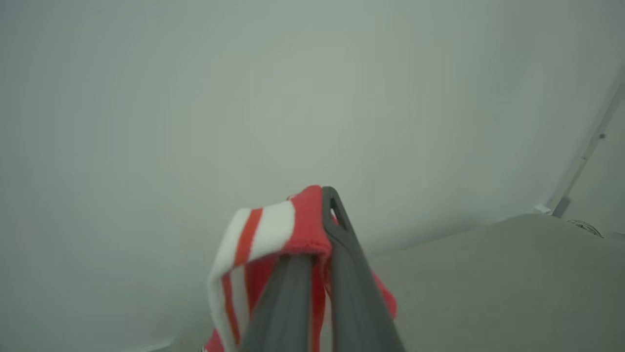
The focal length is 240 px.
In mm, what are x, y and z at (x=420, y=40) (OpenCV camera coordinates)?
(166, -205, 366)

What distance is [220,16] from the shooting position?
26.7cm

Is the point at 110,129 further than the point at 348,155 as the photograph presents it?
No

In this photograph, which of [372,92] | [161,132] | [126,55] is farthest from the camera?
[372,92]

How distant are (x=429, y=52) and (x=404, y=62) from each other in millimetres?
48

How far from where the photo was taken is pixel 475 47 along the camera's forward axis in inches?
15.95

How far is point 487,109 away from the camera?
0.486 m

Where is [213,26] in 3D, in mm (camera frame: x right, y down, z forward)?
(-112, -168, 270)

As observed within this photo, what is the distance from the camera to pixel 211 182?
1.193 feet

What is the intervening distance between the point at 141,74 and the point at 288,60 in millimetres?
173

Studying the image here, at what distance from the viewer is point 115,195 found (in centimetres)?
31.9

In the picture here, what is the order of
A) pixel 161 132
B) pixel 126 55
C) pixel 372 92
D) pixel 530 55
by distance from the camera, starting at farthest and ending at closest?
1. pixel 530 55
2. pixel 372 92
3. pixel 161 132
4. pixel 126 55

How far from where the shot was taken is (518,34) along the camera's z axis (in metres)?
0.424

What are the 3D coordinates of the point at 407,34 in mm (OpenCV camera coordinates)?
(141, -207, 353)

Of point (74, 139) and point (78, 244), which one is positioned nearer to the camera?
point (74, 139)

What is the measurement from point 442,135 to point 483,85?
116 millimetres

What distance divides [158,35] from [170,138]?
119 millimetres

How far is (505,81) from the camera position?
464 mm

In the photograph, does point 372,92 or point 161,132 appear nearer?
point 161,132

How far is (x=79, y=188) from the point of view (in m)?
0.299

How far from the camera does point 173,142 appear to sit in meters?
0.317

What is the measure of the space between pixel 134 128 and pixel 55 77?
0.089 metres

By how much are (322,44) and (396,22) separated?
0.386 feet
